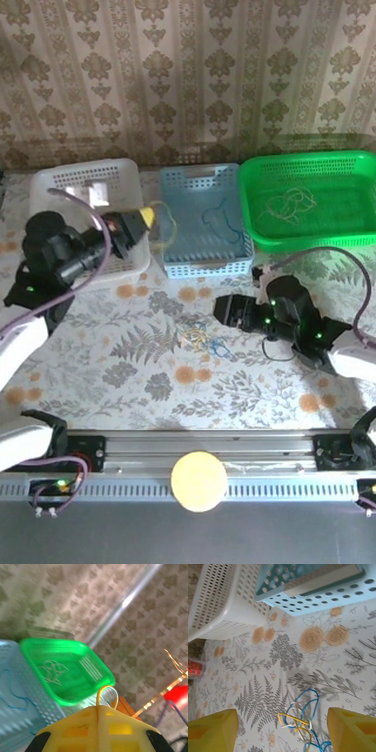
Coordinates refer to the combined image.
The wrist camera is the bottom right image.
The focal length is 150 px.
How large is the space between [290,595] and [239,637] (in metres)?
0.258

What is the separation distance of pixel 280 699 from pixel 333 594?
17.1 centimetres

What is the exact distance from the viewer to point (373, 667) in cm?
16.6

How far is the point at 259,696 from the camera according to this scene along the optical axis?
286 mm

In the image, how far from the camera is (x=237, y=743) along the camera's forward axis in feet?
0.976

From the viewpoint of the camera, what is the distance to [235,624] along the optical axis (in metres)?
0.284

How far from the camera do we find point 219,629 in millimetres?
314

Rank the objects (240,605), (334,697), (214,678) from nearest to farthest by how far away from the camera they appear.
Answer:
1. (334,697)
2. (240,605)
3. (214,678)

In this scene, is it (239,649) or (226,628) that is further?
(239,649)

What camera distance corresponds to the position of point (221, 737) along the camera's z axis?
2.77 inches

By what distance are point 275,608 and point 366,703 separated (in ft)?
0.796

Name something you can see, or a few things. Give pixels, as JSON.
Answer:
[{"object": "tangled cables", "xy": [299, 720]}]

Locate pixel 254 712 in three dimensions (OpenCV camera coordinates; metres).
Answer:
(-0.051, 0.102, 0.284)

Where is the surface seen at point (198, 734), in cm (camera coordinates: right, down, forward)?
(-4.0, 3.6, 7.2)

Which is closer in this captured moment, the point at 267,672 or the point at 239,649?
the point at 267,672

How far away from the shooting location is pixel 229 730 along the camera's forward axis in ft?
0.265

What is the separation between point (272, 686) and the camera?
269 millimetres

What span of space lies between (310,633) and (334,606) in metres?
0.052
